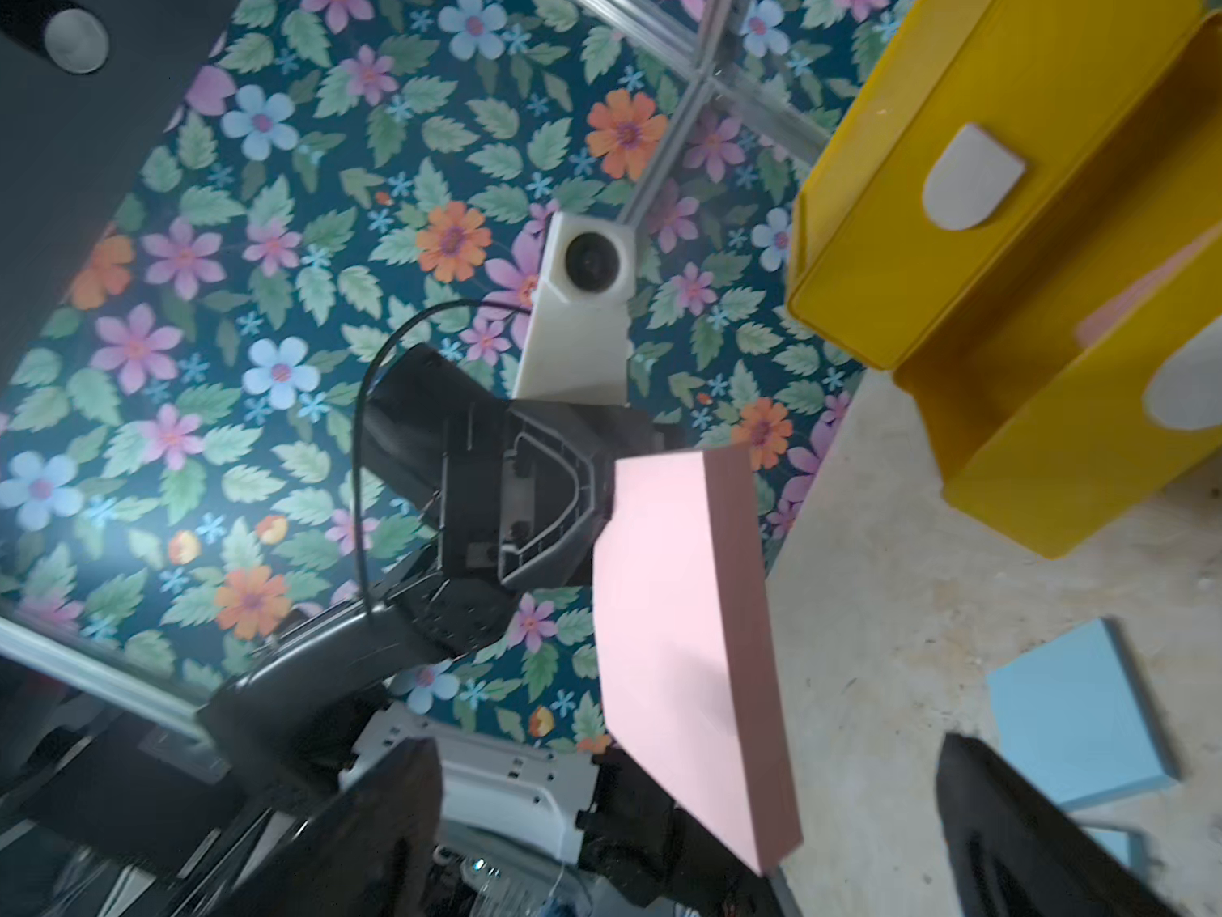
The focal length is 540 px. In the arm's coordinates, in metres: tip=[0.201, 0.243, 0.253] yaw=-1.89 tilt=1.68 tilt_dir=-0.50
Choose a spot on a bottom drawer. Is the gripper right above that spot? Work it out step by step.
Bottom drawer: at (1050, 455)
Going straight down, the gripper lands at: (752, 809)
Offset right in the picture: about 0.093 m
Offset up in the picture: about 0.132 m
Picture right, in the arm's axes = (cos(yaw), sin(yaw)) = (cos(-1.89), sin(-1.89)) = (-0.314, -0.949)
Picture up, in the arm's axes = (-sin(yaw), cos(yaw)) = (0.949, -0.314)
Move = offset right * picture right + offset up * picture up = 0.093 * (-0.314, -0.949) + 0.132 * (0.949, -0.314) = (0.096, -0.130) m
Target = tip + move = (0.201, 0.243) + (0.096, -0.130) = (0.297, 0.113) m
Distance to move = sqrt(0.096^2 + (-0.130)^2) = 0.162 m
Lined up (within 0.02 m)? 0.162 >= 0.02, so no
